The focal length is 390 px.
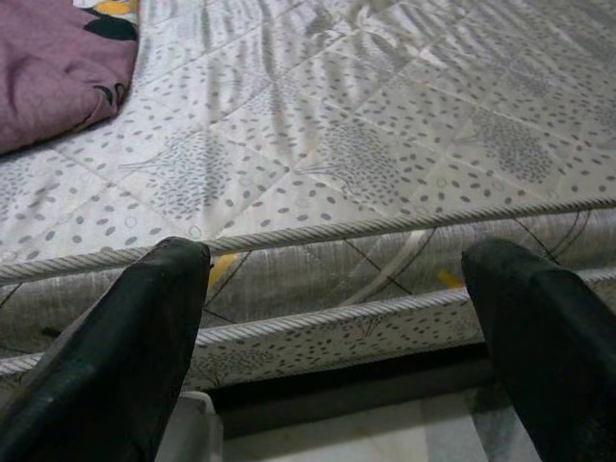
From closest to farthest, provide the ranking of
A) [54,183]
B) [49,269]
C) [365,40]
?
[49,269]
[54,183]
[365,40]

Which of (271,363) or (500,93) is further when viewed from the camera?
(500,93)

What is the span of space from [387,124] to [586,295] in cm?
33.5

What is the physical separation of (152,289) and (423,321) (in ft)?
1.058

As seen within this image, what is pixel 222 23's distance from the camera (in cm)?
49.2

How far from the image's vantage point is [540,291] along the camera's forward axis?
70 millimetres

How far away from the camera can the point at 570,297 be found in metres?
0.066

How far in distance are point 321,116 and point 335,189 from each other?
0.097 m

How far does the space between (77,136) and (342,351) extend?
308 millimetres

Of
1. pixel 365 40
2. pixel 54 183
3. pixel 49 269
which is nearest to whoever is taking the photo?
pixel 49 269

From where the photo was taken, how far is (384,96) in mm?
411

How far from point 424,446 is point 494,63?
1.782 feet

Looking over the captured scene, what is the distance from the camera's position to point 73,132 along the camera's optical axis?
1.128 ft

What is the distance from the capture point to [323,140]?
360 mm

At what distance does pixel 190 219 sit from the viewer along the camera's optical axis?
0.292 m

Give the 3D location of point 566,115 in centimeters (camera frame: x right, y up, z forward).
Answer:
(27.1, 11.8, 41.2)

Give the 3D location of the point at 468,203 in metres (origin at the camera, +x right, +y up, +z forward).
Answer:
(0.131, 0.020, 0.323)

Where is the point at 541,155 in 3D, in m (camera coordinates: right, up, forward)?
(0.219, 0.068, 0.369)

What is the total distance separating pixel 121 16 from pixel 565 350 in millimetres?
534

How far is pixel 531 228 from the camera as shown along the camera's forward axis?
32.1 cm

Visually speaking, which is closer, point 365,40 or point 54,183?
point 54,183

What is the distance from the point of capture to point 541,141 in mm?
381

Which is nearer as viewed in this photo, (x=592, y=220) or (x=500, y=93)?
(x=592, y=220)
